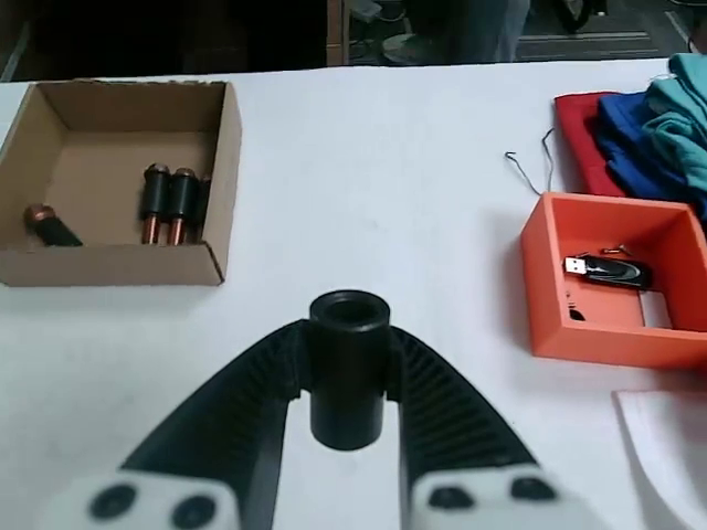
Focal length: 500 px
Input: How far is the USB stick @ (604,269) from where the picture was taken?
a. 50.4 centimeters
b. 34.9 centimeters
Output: b. 34.9 centimeters
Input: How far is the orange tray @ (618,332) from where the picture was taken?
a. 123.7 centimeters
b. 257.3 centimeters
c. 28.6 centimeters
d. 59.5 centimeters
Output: c. 28.6 centimeters
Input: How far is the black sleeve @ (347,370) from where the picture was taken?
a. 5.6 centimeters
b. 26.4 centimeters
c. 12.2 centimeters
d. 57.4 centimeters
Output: c. 12.2 centimeters
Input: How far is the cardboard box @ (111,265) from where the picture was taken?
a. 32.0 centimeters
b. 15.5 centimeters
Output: a. 32.0 centimeters
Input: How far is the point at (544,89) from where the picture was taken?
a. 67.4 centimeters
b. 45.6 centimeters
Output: b. 45.6 centimeters
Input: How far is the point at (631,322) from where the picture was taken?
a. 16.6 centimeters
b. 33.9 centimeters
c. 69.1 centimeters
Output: b. 33.9 centimeters
